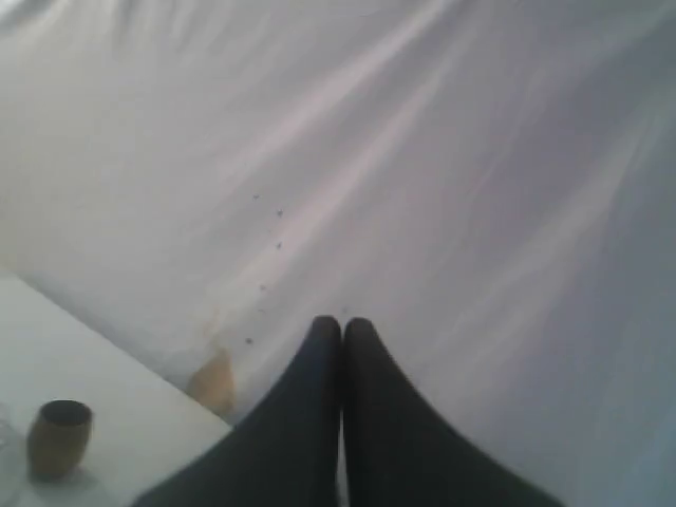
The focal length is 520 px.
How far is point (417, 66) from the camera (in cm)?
80.6
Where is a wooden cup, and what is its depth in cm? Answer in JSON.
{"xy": [60, 436], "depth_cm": 64.9}
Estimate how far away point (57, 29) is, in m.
1.044
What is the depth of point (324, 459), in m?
0.065
